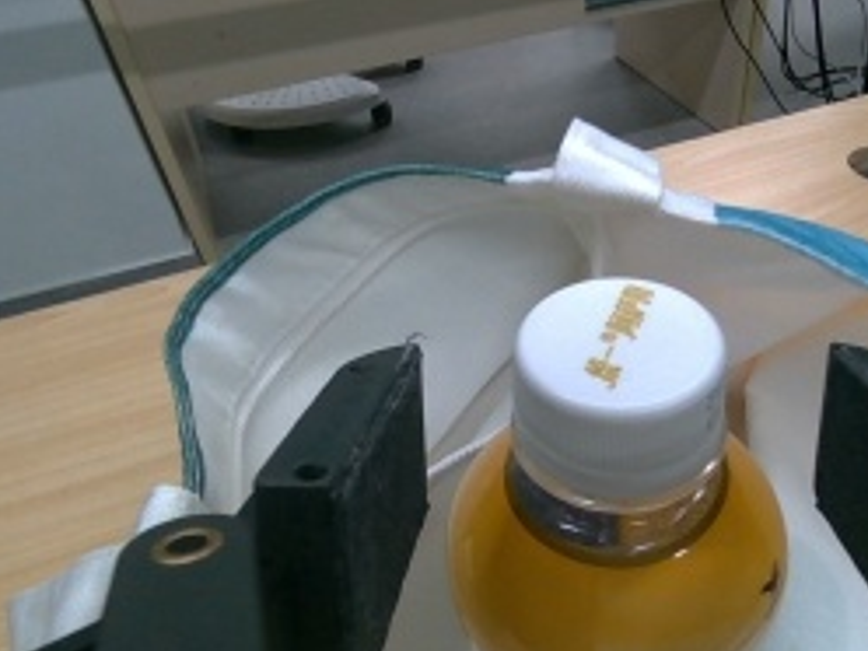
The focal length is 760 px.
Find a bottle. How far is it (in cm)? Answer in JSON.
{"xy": [617, 523], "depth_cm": 10.8}
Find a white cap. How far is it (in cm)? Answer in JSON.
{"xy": [621, 355], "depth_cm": 10.1}
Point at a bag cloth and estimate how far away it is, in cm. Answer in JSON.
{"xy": [421, 253], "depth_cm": 19.4}
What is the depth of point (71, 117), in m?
1.16
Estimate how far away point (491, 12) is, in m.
1.36
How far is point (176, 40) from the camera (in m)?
1.19
